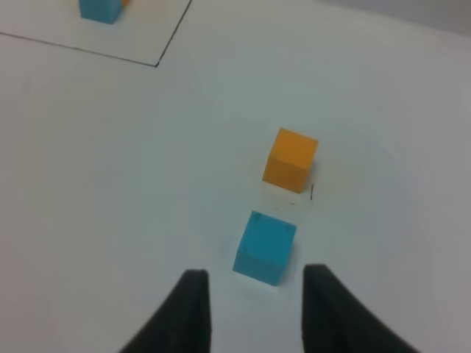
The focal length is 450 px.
A caption banner slides in from one edge of the photo. From which edge, bottom or top, must it come to cover the blue cube at pixel 265,246 before the orange cube at pixel 291,159?
bottom
If objects in the photo were listed from top to bottom, which of the orange cube at pixel 291,159 or the blue cube at pixel 265,246 would come earlier?
the orange cube
